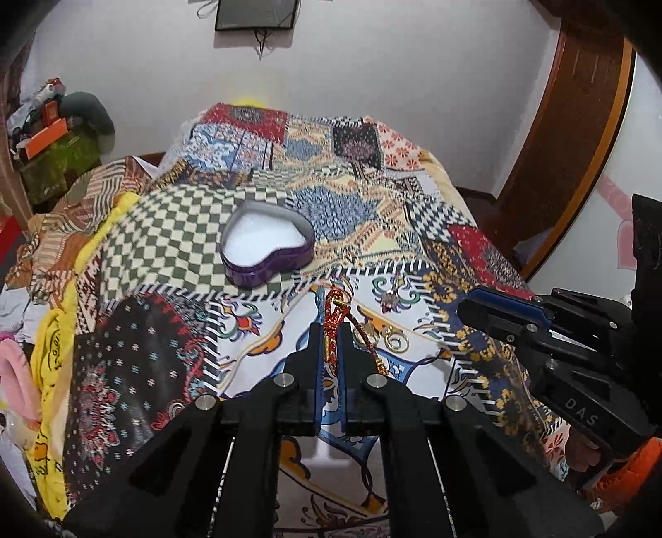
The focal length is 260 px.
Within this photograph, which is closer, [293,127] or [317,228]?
[317,228]

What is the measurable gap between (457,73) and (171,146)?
5.361 feet

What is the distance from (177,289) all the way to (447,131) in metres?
1.831

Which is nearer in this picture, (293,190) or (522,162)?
(293,190)

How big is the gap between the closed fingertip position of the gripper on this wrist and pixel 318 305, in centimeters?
8.0

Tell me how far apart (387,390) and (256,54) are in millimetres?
1478

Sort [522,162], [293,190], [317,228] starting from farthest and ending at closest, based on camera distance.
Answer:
[522,162]
[293,190]
[317,228]

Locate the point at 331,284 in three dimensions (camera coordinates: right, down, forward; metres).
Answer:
(0.000, 0.016, 0.228)

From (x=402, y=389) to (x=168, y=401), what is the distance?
17.2 cm

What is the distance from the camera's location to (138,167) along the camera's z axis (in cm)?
68.4

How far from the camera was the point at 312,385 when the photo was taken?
78 mm

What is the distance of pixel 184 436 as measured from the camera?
5.0 centimetres

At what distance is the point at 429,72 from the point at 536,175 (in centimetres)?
109.5

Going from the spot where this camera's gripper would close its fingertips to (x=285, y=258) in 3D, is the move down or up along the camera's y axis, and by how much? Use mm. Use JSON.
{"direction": "up", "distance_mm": 43}

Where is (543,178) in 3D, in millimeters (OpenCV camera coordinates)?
(1551, -644, 1302)

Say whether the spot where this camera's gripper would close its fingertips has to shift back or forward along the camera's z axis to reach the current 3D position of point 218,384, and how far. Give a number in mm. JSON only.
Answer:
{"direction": "forward", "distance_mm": 34}

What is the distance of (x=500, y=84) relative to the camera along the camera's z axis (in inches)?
45.13

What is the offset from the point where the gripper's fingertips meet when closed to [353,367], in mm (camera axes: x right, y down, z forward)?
(8, 2, -43)

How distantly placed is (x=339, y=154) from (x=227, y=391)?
0.668 meters

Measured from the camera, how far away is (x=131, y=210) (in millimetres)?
264

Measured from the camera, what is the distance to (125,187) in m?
0.654

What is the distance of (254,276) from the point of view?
0.238 meters

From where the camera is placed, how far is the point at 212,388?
16.1 centimetres

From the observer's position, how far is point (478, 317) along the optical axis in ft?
0.410

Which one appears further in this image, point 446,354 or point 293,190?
point 293,190

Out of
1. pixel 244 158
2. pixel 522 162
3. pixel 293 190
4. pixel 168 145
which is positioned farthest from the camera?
pixel 522 162

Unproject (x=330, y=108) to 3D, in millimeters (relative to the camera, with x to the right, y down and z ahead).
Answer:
(-8, -907, 1261)
